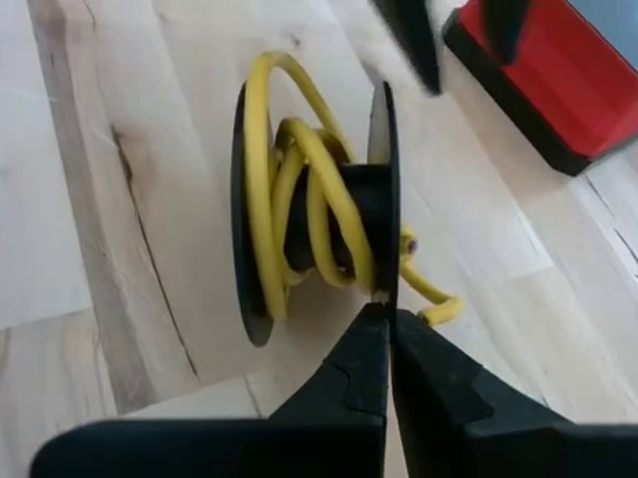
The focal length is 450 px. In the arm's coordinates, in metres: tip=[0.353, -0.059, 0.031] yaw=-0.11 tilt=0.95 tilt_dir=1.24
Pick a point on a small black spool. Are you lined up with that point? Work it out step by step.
Small black spool: at (370, 179)
Spot straight below the gripper: (344, 370)
Error right in the picture ≈ -0.010 m (measured parallel to the ground, though from here the point appears right of the landing spot)
Error up in the picture ≈ 0.033 m
Picture right, in the arm's axes = (cos(yaw), sin(yaw)) = (cos(-0.11), sin(-0.11)) = (0.994, -0.110)
Picture up, in the arm's axes = (-sin(yaw), cos(yaw)) = (0.110, 0.994)
Move = error right * picture right + error up * picture up = -0.010 * (0.994, -0.110) + 0.033 * (0.110, 0.994) = (-0.006, 0.034) m
New position = tip + move = (0.353, -0.059) + (-0.006, 0.034) = (0.347, -0.025) m
Distance to move = sqrt((-0.006)^2 + 0.034^2) = 0.035 m
Lined up (within 0.02 m)? 0.035 >= 0.02, so no
